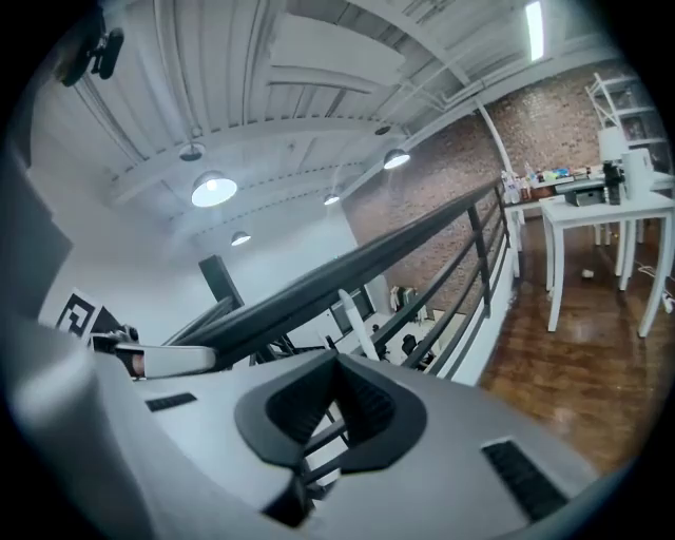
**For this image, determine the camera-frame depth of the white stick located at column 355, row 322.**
0.28 metres

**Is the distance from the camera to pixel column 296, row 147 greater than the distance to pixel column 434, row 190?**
No

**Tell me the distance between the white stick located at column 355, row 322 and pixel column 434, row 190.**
4.51 metres

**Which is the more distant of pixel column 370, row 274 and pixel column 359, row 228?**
Pixel column 359, row 228

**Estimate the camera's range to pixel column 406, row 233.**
0.39 metres

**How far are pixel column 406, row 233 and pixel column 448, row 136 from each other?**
4.21 metres

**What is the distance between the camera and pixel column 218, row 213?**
3.75 metres

